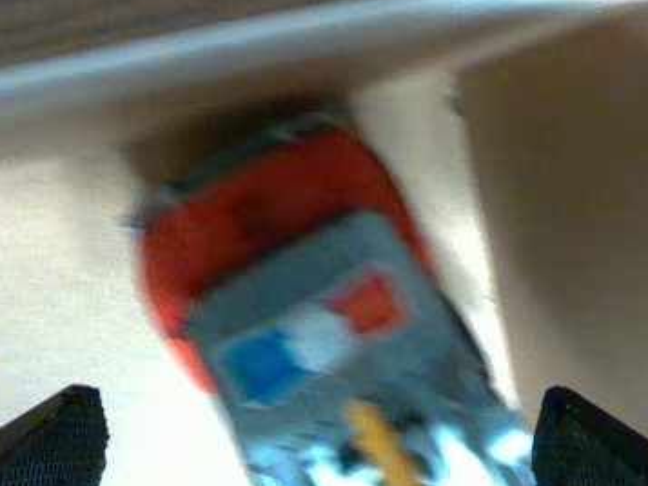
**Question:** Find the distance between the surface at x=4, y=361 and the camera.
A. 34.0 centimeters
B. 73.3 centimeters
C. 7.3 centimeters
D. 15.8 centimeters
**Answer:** D.

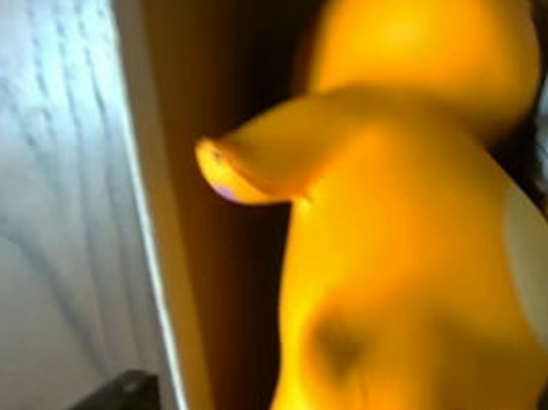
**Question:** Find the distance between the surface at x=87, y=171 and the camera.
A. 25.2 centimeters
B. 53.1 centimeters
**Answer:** A.

